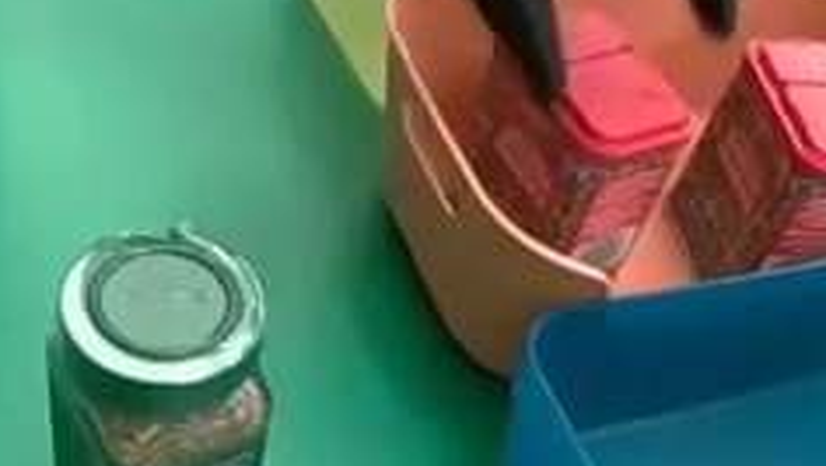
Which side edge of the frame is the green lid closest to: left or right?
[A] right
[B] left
B
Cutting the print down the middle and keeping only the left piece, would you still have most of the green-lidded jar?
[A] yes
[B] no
A
